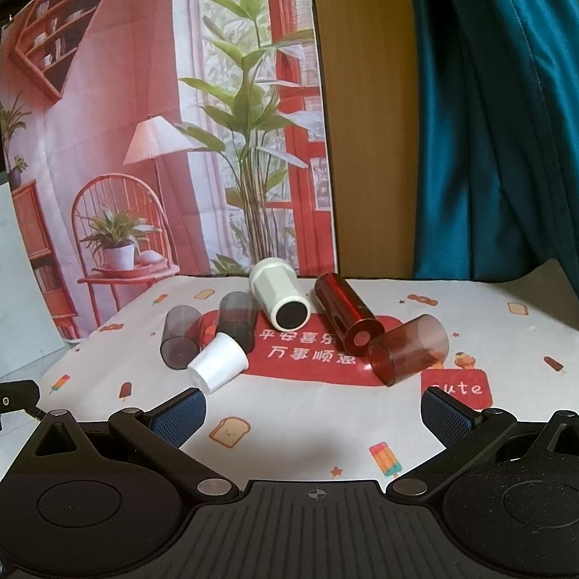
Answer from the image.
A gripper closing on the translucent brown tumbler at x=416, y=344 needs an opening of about 64 mm.
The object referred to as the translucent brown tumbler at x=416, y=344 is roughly 109 mm long.
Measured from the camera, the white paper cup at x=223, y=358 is 431 mm away.
